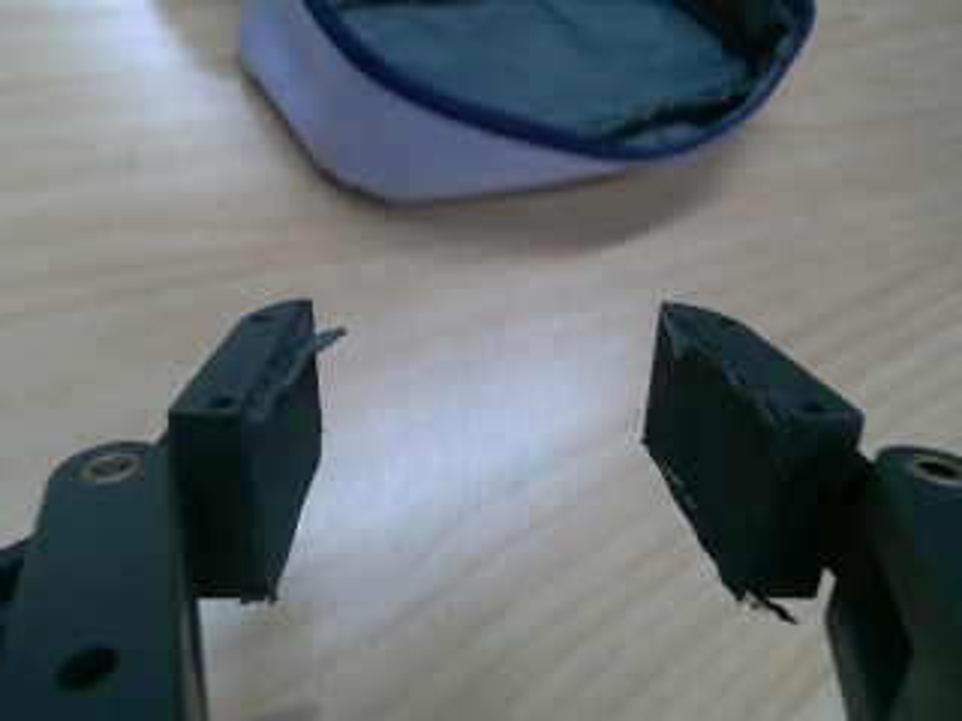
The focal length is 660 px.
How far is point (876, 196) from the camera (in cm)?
27.7
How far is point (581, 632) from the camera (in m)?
0.15
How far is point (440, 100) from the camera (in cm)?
17.0
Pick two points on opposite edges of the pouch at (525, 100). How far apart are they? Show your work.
Physical span: about 17.1 cm
Endpoints: (272, 100), (762, 100)
Span in pixels = 762 - 272 = 490 px
